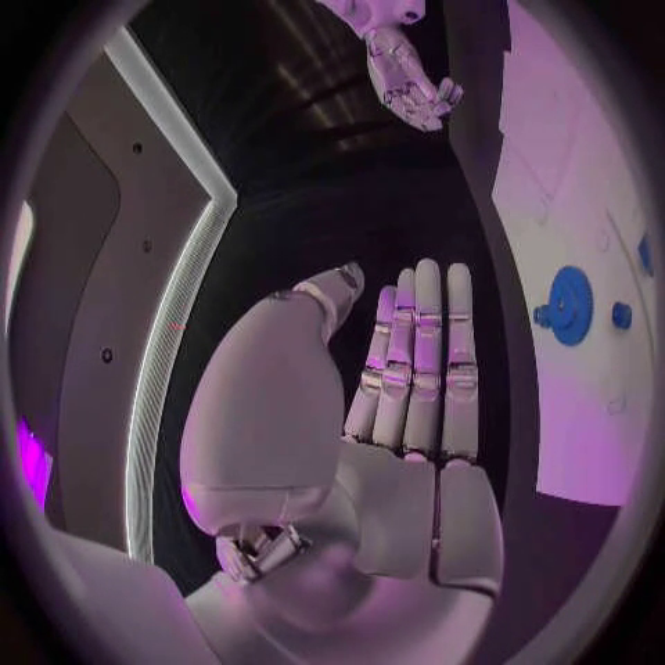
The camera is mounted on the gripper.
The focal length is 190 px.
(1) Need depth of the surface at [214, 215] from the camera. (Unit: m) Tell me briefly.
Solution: Roughly 1.26 m.
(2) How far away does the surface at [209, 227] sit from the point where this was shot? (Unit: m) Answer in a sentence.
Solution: It's about 1.23 m away.
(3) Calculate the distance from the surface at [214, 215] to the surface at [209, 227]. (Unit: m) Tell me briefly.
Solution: Estimated: 0.11 m.
